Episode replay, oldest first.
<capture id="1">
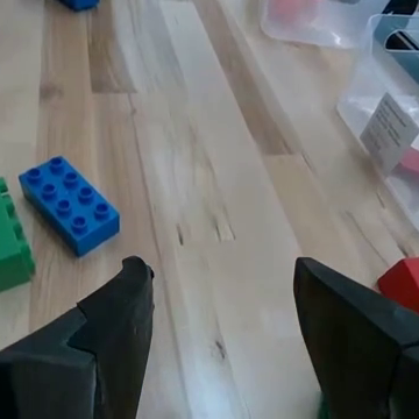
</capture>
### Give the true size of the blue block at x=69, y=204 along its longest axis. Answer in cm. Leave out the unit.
6.8

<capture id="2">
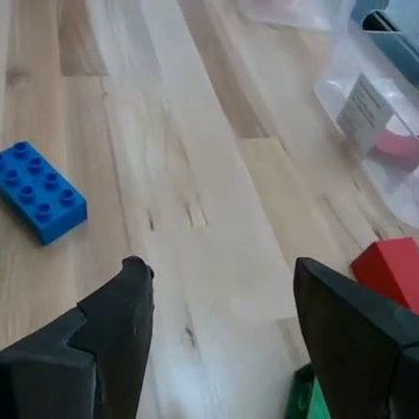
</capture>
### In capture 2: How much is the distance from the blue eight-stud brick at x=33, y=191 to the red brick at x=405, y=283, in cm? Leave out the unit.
22.2

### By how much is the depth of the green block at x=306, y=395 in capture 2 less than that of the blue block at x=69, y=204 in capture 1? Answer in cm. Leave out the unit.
4.8

